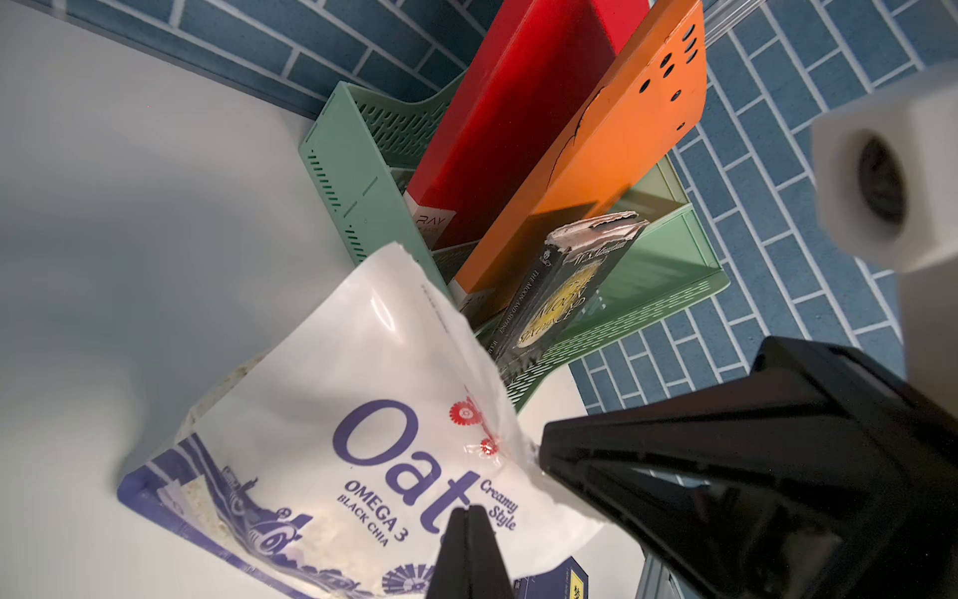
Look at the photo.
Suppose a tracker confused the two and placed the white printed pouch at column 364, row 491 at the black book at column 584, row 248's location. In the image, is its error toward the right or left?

Right.

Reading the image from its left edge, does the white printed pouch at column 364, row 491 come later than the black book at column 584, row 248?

No.

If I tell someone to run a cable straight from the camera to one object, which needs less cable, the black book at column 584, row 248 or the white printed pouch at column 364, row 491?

The white printed pouch.

